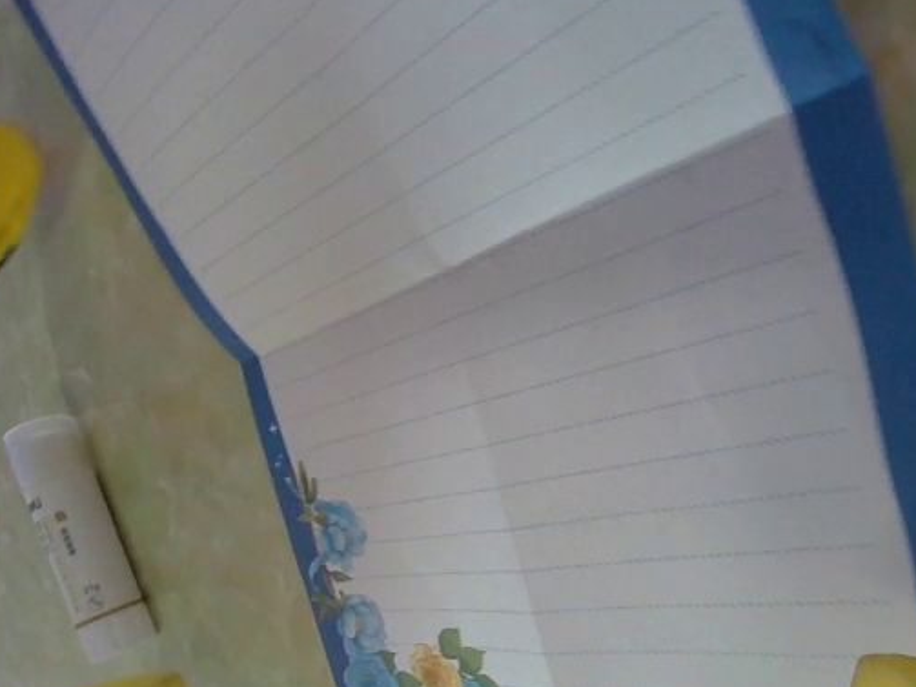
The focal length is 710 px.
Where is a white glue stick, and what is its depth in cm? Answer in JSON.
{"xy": [46, 447], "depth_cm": 27.5}
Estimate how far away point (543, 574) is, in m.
0.152
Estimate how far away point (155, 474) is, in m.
0.256
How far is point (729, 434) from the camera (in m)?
0.120
